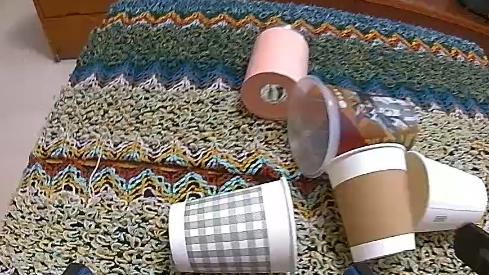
In image coordinates, is the white cup seen at 447,194 located right or left of the pink cup seen at 275,65? right
Seen in the photo, is the white cup seen at 447,194 positioned left or right of the grey checked paper cup seen at 233,228? right
Left or right: which way does the white cup seen at 447,194 travel to reach the brown-sleeved cup seen at 373,200 in this shot? left
quick one: in the image, would the brown-sleeved cup seen at 373,200 go down or up to get to the pink cup seen at 275,65? up
Within the camera frame, is the pink cup seen at 275,65 situated up or down from the white cup seen at 447,194? up
Hey, can you tell me if the grey checked paper cup seen at 233,228 is wider than 4 inches? Yes or no? no
